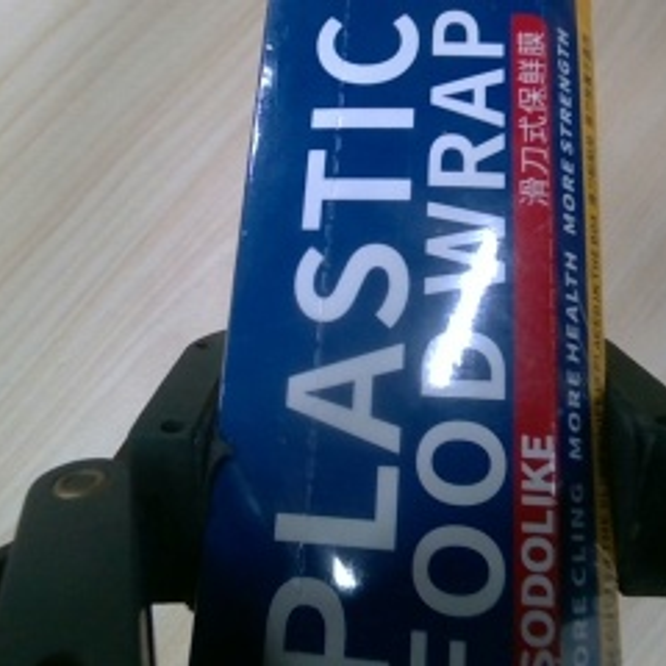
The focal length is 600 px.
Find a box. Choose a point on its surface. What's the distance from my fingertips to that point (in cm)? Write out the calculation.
Where the fingertips would meet: pixel (387, 373), depth ≈ 11.4 cm
Box: pixel (406, 534), depth ≈ 7.0 cm
Forward = object depth − fingertip depth = 7.0 − 11.4 = -4.4 cm
Right of the fingertips ≈ -0.1 cm
Down from the fingertips ≈ 1.6 cm
Straight-line distance = √(forward² + right² + down²) = √((-4.4)² + (-0.1)² + 1.6²) = 4.7 cm
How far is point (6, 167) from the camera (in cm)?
22.1
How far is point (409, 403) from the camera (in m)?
0.074
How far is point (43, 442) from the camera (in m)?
0.211
